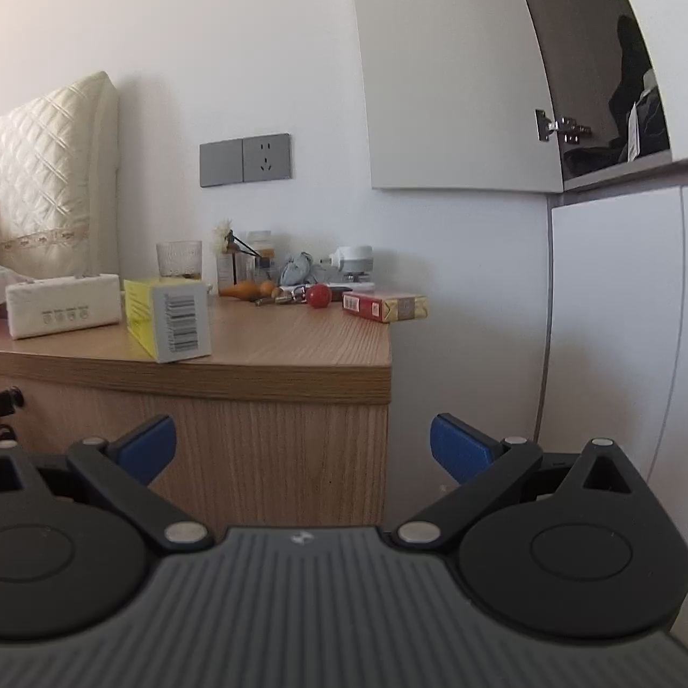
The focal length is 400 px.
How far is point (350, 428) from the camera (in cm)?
24.4
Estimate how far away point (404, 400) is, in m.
0.700
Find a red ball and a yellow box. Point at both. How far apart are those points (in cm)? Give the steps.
Red ball: pixel (319, 294), depth ≈ 46.2 cm
Yellow box: pixel (167, 311), depth ≈ 24.4 cm
Difference in the image plane ≈ 10.7 cm
Depth difference = 46.2 - 24.4 = 21.8 cm
Distance = √(difference in the image plane² + depth difference²) = √(10.7² + 21.8²) = 24.3 cm
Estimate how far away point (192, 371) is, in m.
0.251
